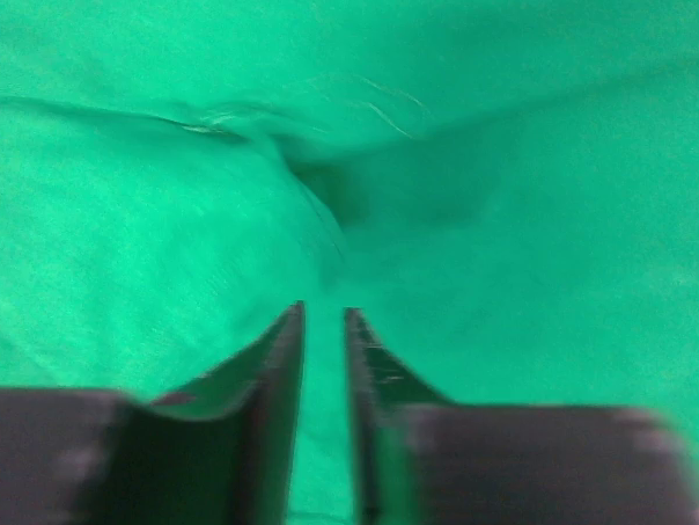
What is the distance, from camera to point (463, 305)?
0.218 meters

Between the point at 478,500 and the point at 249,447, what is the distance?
47 mm

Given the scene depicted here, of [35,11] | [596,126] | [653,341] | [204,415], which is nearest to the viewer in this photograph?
[204,415]

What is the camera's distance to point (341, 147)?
7.08 inches

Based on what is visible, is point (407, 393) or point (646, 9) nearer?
point (407, 393)

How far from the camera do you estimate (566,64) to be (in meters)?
0.173

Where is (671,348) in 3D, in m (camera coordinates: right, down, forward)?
(0.167, 0.045, 0.235)

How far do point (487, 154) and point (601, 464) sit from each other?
172mm

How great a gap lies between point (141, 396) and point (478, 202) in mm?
191

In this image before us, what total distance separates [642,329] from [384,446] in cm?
23.4

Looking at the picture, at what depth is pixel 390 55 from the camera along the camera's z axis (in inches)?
6.64

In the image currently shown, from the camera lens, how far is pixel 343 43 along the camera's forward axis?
0.167 m

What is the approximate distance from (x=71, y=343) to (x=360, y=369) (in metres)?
0.184

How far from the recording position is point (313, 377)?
23.1 cm

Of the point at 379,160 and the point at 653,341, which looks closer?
the point at 379,160

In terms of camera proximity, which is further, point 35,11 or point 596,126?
point 596,126

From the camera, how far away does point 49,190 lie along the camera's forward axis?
0.181 m

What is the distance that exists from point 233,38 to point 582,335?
210mm

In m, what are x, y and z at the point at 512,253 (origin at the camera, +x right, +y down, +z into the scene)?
(0.074, -0.004, 0.208)

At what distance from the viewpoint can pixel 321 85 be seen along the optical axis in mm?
171

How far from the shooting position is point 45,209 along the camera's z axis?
18.5 cm

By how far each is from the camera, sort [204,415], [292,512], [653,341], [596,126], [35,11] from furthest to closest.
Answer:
[292,512] → [653,341] → [596,126] → [35,11] → [204,415]

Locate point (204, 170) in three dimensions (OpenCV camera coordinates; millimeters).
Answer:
(-57, -36, 176)
